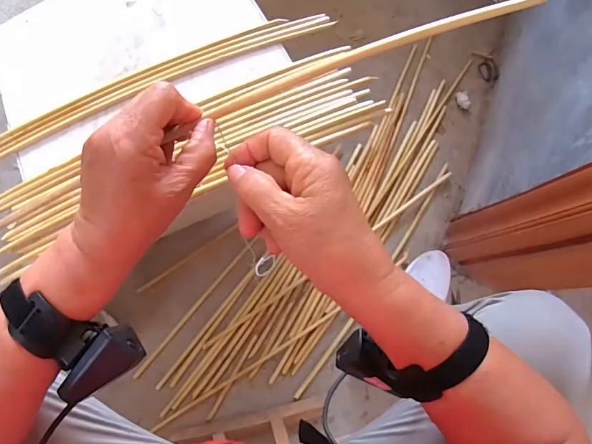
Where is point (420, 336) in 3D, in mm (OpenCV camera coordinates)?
(79, 68, 260)

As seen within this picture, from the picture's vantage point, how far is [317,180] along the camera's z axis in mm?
255

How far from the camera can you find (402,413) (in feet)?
1.394

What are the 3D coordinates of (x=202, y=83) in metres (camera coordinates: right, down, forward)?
(-0.121, -0.190, 0.571)

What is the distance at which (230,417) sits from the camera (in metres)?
0.716

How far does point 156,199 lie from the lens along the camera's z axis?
24.9 centimetres

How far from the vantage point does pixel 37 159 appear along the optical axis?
0.530 metres

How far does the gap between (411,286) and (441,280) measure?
0.549 meters

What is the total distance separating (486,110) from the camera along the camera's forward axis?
0.906 metres

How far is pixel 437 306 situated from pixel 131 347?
0.665 feet

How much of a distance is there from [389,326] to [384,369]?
5.3 cm

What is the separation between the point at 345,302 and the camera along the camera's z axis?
0.267 meters

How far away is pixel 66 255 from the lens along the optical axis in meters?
0.248

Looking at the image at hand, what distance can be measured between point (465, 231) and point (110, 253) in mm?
683

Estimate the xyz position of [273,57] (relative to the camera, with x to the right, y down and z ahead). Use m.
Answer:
(-0.025, -0.233, 0.594)

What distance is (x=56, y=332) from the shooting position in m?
0.250

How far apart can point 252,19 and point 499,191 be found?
48.4 cm
